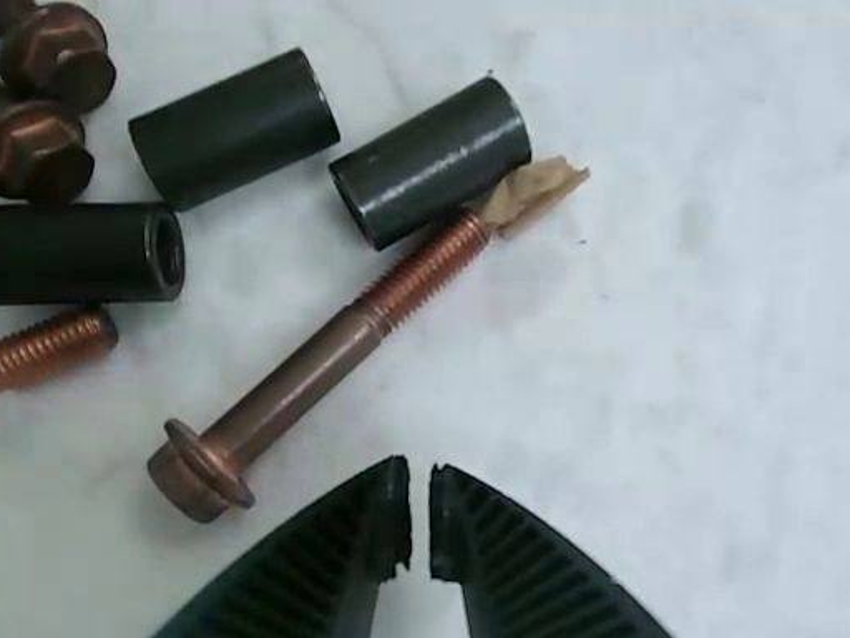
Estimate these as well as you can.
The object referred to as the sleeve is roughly 0.036 meters long.
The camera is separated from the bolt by 0.137 meters.
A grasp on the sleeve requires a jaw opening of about 0.018 meters.
